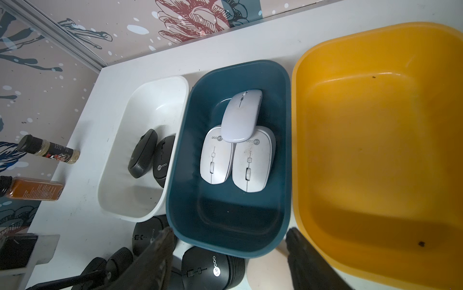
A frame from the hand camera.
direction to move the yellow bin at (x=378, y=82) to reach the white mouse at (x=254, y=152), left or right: left
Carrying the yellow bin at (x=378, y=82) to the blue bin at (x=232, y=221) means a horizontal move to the left in the frame.
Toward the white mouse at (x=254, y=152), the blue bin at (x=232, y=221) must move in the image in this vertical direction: up.
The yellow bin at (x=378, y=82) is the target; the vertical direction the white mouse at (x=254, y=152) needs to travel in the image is up.
